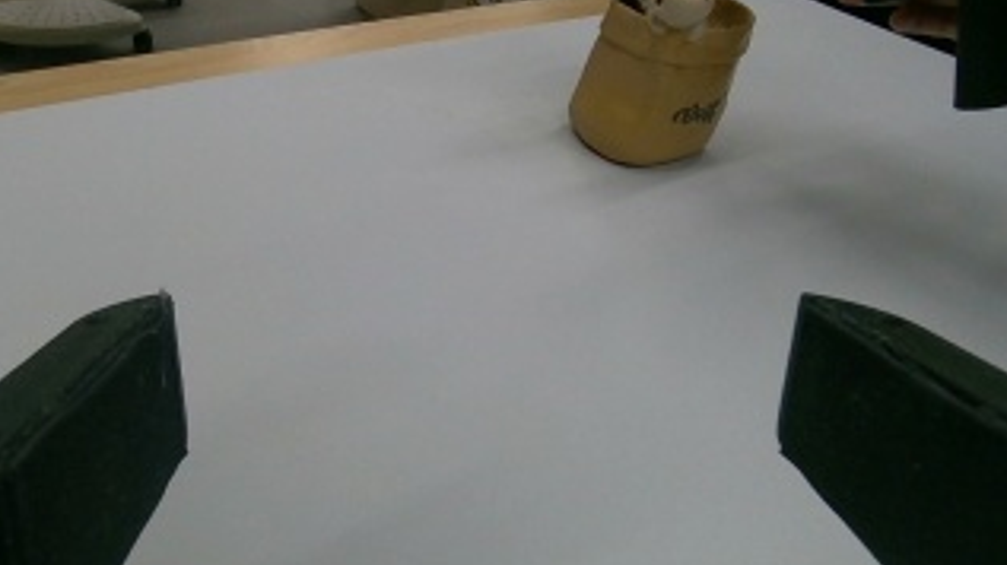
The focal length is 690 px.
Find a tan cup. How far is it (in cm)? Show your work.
Pixel: (649, 96)
Opposite edges: (591, 48), (724, 99)
Size in the image = sqrt((724 - 591)^2 + (99 - 48)^2) = 142 px
Real size ≈ 7.6 cm
Distance from the camera = focal length * real size / size in the image = 690 * 7.6 / 142 = 36.9 cm
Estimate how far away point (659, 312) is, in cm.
29.2
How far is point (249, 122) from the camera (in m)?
0.39
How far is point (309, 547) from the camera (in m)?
0.20
